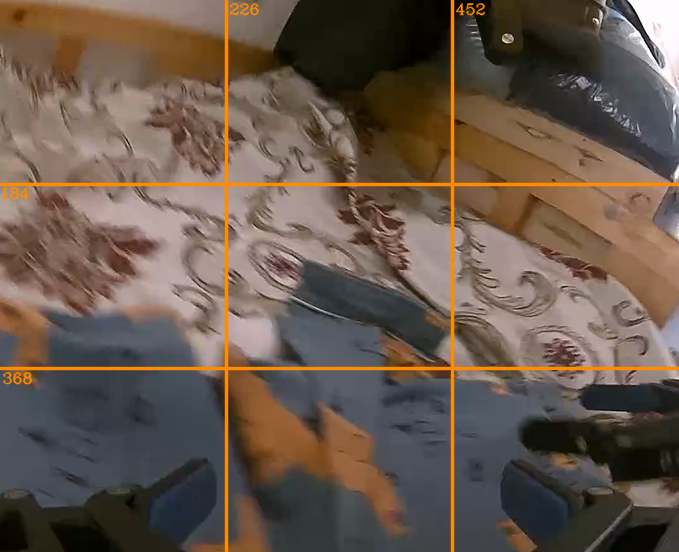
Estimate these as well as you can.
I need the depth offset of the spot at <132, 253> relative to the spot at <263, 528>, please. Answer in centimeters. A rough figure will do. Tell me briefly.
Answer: Estimated 19 centimetres.
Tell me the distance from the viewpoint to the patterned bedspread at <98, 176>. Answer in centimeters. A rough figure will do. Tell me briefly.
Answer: Close to 45 centimetres.
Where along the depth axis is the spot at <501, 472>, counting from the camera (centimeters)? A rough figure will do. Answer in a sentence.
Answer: I'd estimate 28 centimetres.
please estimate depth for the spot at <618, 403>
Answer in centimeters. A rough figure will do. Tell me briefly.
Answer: 27 centimetres or so.
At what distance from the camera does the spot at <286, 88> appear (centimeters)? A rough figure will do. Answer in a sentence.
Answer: Its depth is about 71 centimetres.
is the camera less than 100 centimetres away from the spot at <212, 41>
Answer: yep
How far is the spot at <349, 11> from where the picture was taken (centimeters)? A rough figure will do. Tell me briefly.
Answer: About 65 centimetres from the camera.
